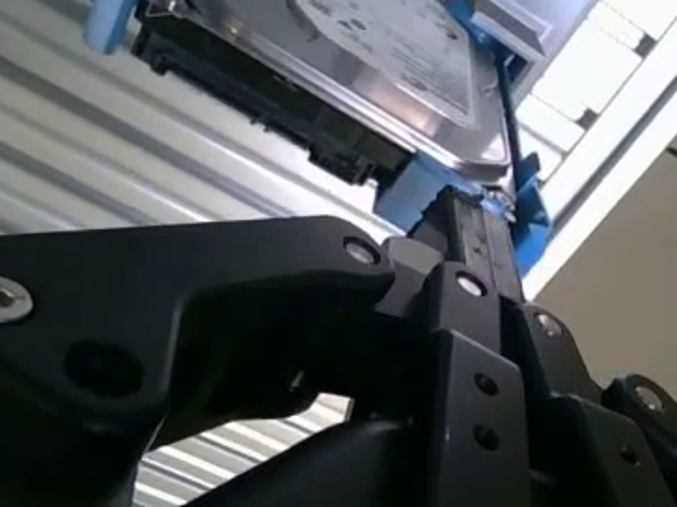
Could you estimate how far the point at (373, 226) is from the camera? roughly 368mm
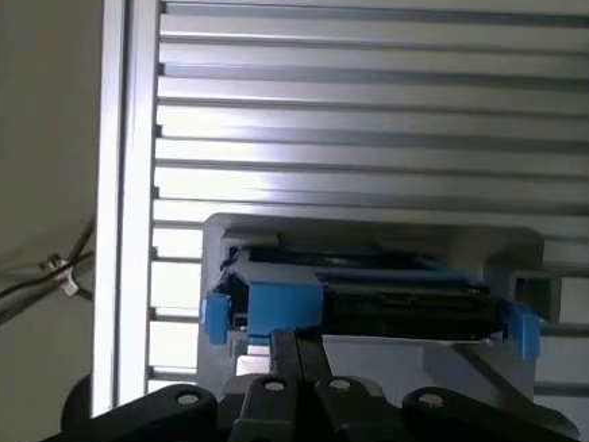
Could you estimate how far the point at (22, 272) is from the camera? roughly 1102mm
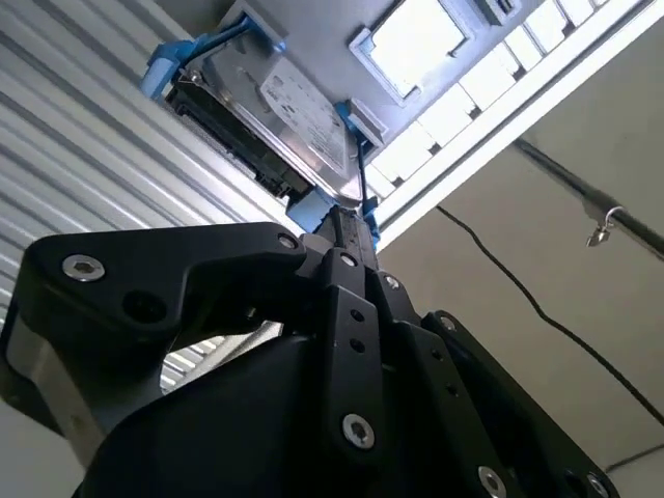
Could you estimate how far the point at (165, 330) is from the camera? roughly 70mm
